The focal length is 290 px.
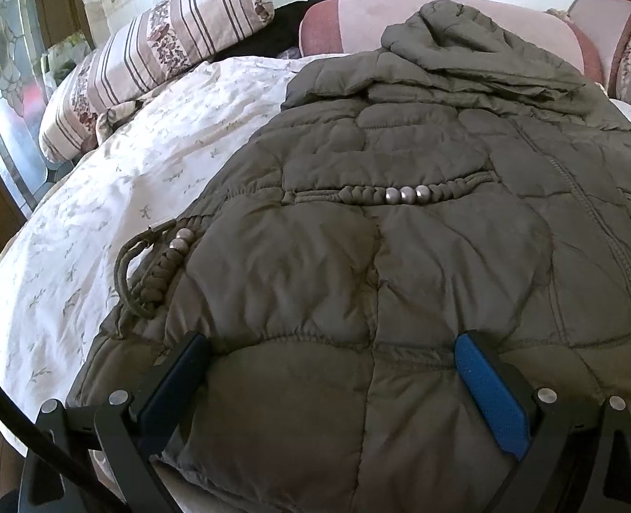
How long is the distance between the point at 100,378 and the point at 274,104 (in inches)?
18.17

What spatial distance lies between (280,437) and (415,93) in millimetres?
328

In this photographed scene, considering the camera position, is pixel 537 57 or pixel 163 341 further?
pixel 537 57

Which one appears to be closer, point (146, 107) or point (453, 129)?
point (453, 129)

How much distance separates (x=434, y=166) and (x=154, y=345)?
197 millimetres

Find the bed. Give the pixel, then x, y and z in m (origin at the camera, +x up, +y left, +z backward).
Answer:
(99, 217), at (0.043, 0.260, -0.274)

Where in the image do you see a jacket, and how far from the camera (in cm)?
[382, 265], 13.0 cm

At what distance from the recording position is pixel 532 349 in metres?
0.087

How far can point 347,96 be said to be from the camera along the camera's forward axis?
0.299 meters

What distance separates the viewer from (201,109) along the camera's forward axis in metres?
0.501

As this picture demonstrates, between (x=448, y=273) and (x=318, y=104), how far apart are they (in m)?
0.247

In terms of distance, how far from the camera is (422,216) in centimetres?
14.4

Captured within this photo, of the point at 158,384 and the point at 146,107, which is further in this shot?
the point at 146,107

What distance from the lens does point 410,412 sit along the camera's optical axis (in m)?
0.086

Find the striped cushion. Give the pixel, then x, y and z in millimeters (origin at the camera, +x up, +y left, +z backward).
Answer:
(165, 47), at (521, 393, -521)

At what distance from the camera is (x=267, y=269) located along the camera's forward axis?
0.413 feet

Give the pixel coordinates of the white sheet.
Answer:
[146,160]

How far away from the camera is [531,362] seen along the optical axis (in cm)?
8.3

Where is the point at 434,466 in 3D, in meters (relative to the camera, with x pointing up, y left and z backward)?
(-0.068, -0.036, -0.069)

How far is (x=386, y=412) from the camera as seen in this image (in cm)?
8.8

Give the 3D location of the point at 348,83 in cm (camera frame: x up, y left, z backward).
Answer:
(19.9, -3.5, -29.1)
